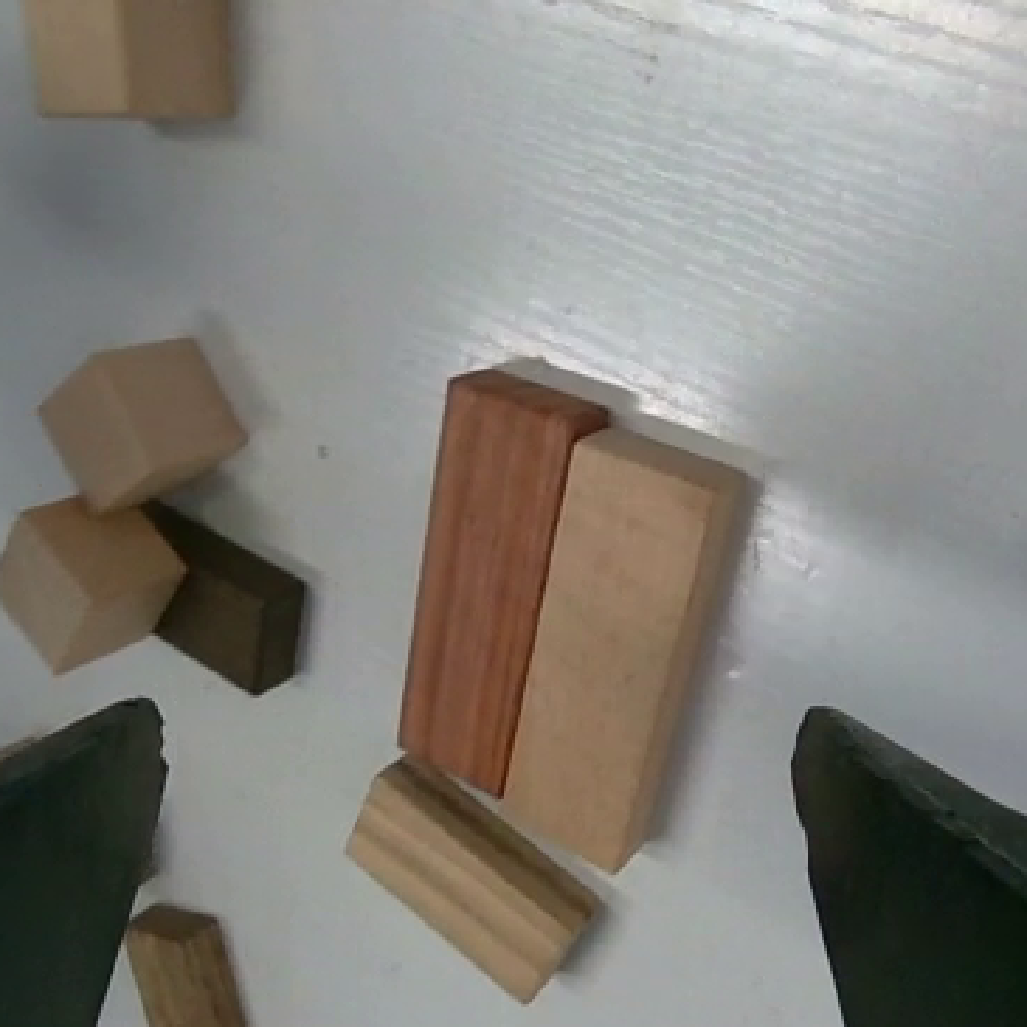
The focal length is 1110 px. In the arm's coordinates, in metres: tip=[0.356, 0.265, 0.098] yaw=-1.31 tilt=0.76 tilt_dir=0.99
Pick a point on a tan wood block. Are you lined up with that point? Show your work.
Tan wood block: at (640, 561)
Spot straight below the gripper: (690, 586)
Gap right in the image ~ -0.011 m
Gap up in the image ~ 0.003 m
Image right, in the arm's axes = (cos(yaw), sin(yaw)) = (cos(-1.31), sin(-1.31)) = (0.258, -0.966)
Image up, in the arm's axes = (-sin(yaw), cos(yaw)) = (0.966, 0.258)
Move = gap right * image right + gap up * image up = -0.011 * (0.258, -0.966) + 0.003 * (0.966, 0.258) = (0.000, 0.011) m
New position = tip + move = (0.356, 0.265) + (0.000, 0.011) = (0.356, 0.276) m
Distance to move = sqrt(0.000**2 + 0.011**2) = 0.011 m
Lined up (within 0.02 m)? 0.011 < 0.02, so yes
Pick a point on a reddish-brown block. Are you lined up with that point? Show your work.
Reddish-brown block: at (513, 429)
Spot straight below the gripper: (690, 586)
Gap right in the image ~ -0.038 m
Gap up in the image ~ 0.026 m
Image right, in the arm's axes = (cos(yaw), sin(yaw)) = (cos(-1.31), sin(-1.31)) = (0.258, -0.966)
Image up, in the arm's axes = (-sin(yaw), cos(yaw)) = (0.966, 0.258)
Move = gap right * image right + gap up * image up = -0.038 * (0.258, -0.966) + 0.026 * (0.966, 0.258) = (0.015, 0.043) m
New position = tip + move = (0.356, 0.265) + (0.015, 0.043) = (0.371, 0.308) m
Distance to move = sqrt(0.015**2 + 0.043**2) = 0.046 m
Lined up (within 0.02 m)? 0.046 >= 0.02, so no
